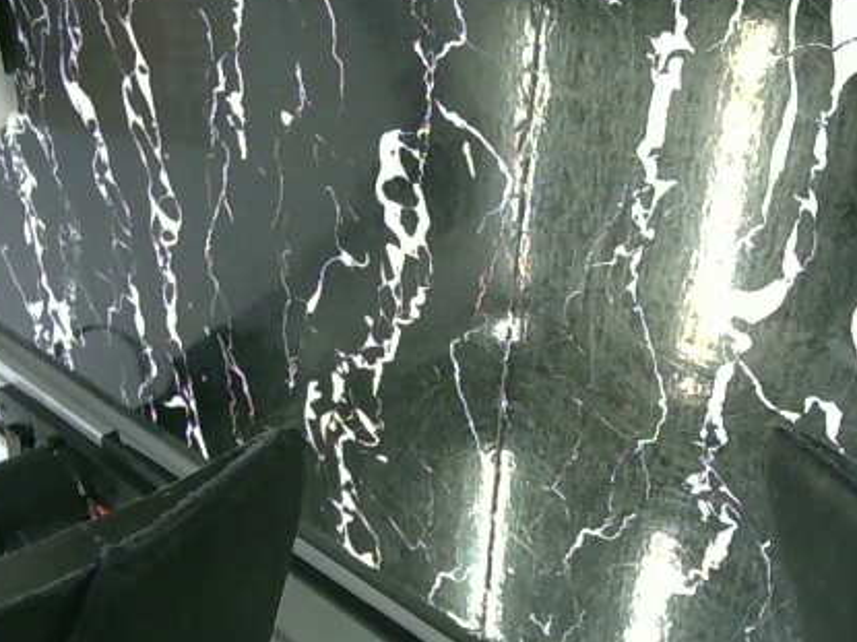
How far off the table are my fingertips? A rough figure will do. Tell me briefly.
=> The tool tip's height over the table is 10 centimeters.
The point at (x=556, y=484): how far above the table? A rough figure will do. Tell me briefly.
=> Measured up from the table, the point at (x=556, y=484) is at 0 centimeters.
